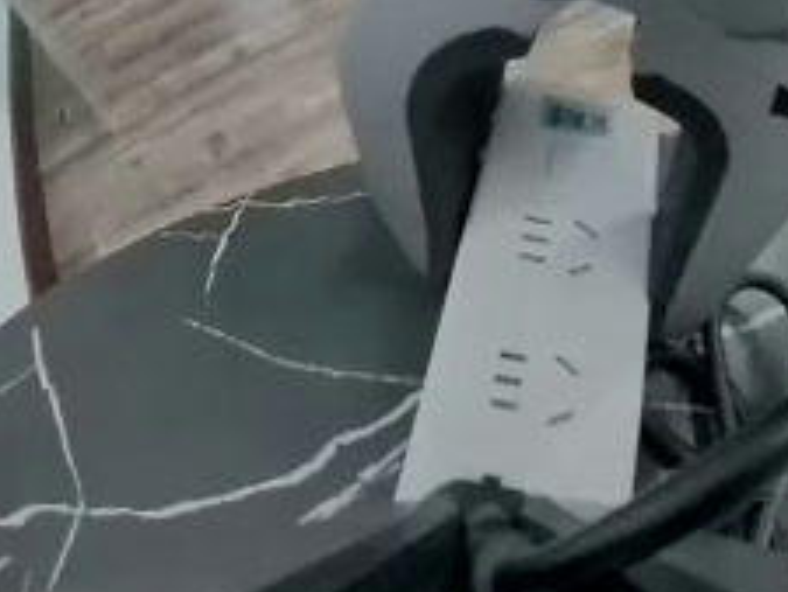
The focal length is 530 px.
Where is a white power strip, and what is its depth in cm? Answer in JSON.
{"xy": [530, 401], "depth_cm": 12.7}
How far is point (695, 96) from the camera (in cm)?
9.7
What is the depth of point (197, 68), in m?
1.222
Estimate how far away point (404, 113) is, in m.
0.120
